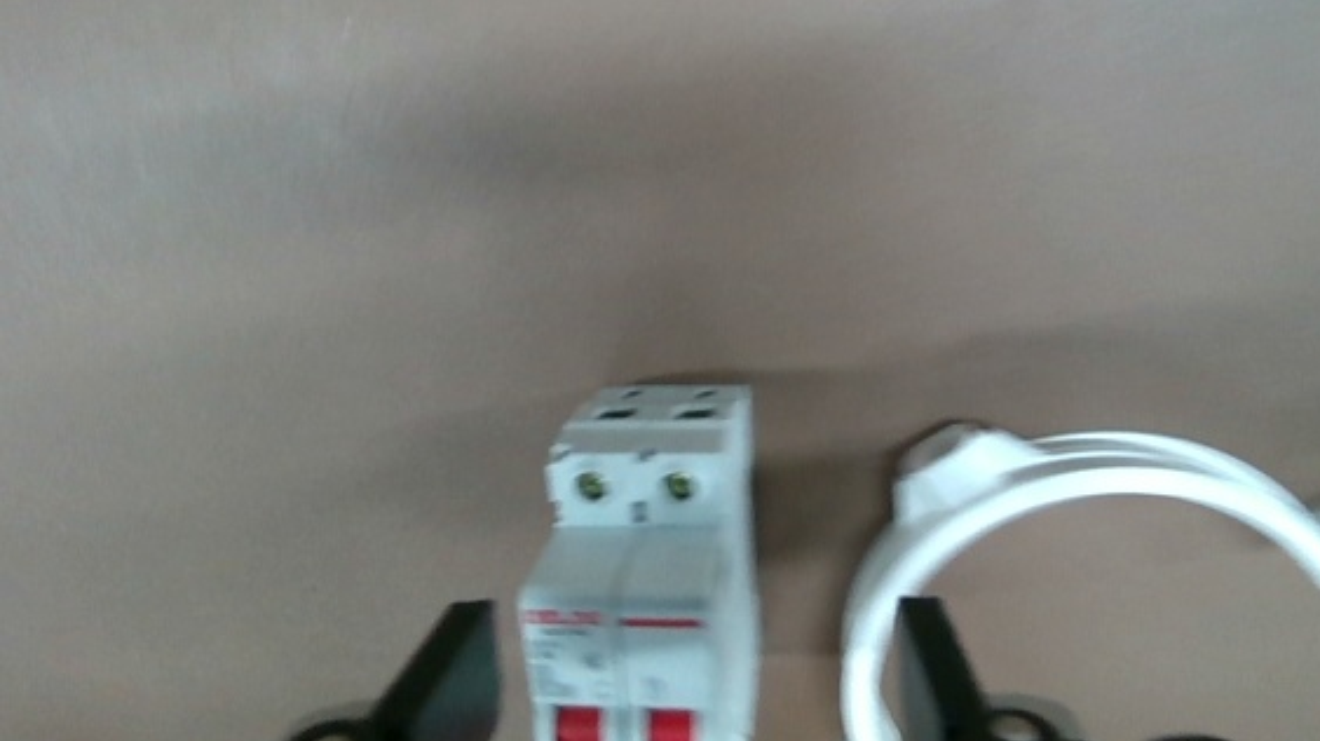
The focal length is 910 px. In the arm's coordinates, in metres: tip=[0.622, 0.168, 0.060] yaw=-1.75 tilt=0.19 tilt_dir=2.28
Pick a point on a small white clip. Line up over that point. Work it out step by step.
Small white clip: at (957, 484)
Spot straight below the gripper: (696, 631)
Gap right in the image ≈ 0.051 m
Gap up in the image ≈ 0.008 m
Image right, in the arm's axes = (cos(yaw), sin(yaw)) = (cos(-1.75), sin(-1.75)) = (-0.178, -0.984)
Image up, in the arm's axes = (-sin(yaw), cos(yaw)) = (0.984, -0.178)
Move = gap right × image right + gap up × image up = 0.051 × (-0.178, -0.984) + 0.008 × (0.984, -0.178) = (-0.001, -0.052) m
Target = tip + move = (0.622, 0.168) + (-0.001, -0.052) = (0.621, 0.116) m
Distance to move = √((-0.001)² + (-0.052)²) = 0.052 m
Lined up before the move (within 0.02 m)? 0.052 ≥ 0.02, so no
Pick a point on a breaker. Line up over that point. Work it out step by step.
Breaker: at (638, 636)
Spot straight below the gripper: (696, 631)
Gap right in the image ≈ -0.010 m
Gap up in the image ≈ 0.000 m
Image right, in the arm's axes = (cos(yaw), sin(yaw)) = (cos(-1.75), sin(-1.75)) = (-0.178, -0.984)
Image up, in the arm's axes = (-sin(yaw), cos(yaw)) = (0.984, -0.178)
Move = gap right × image right + gap up × image up = -0.010 × (-0.178, -0.984) + 0.000 × (0.984, -0.178) = (0.002, 0.010) m
Target = tip + move = (0.622, 0.168) + (0.002, 0.010) = (0.624, 0.178) m
Distance to move = √(0.002² + 0.010²) = 0.010 m
Lined up before the move (within 0.02 m)? 0.010 < 0.02, so yes
